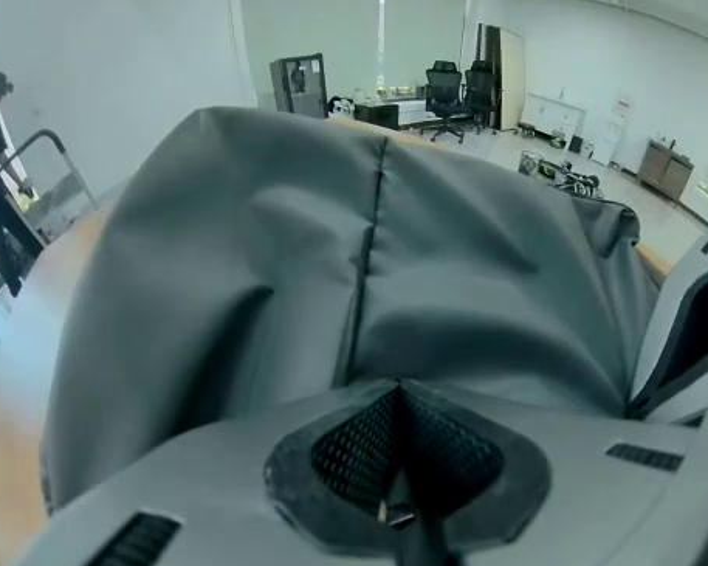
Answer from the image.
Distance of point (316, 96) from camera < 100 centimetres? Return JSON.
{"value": false}
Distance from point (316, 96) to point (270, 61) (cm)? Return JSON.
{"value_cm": 82}
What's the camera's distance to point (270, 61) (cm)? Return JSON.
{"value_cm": 183}
